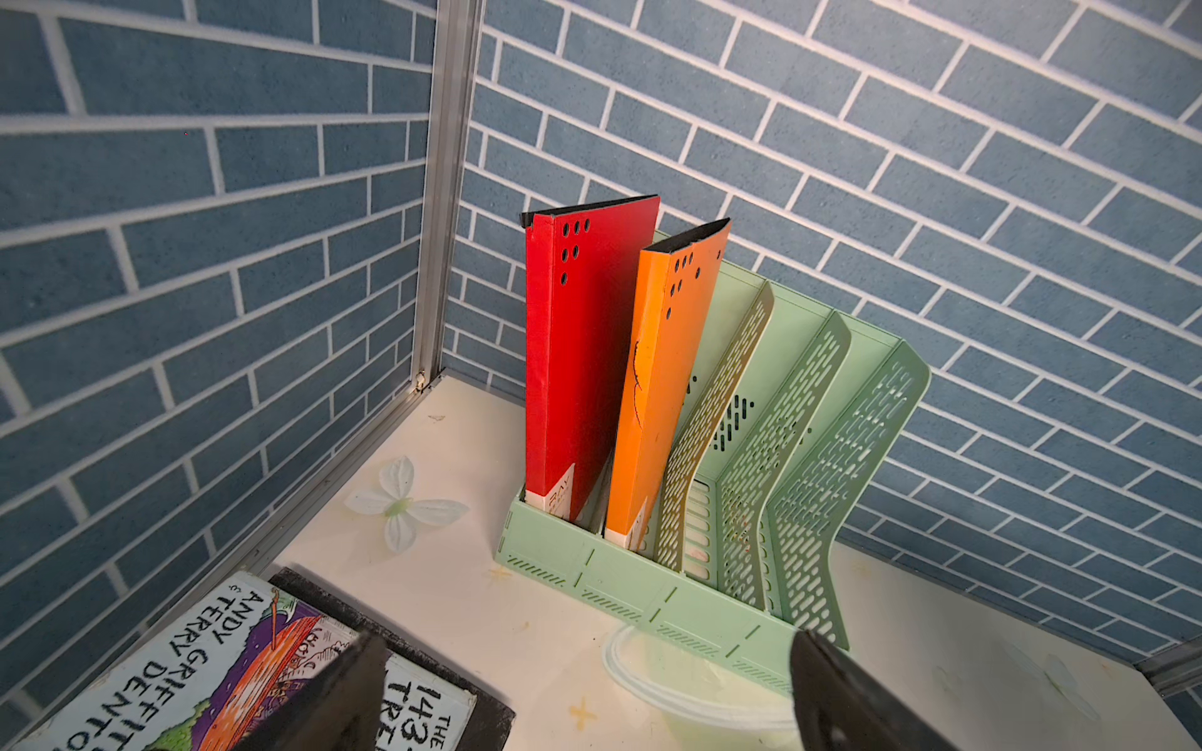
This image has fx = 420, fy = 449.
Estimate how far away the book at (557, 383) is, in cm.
32.4
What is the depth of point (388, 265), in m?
0.48
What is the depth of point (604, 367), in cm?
42.3
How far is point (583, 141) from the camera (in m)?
0.46
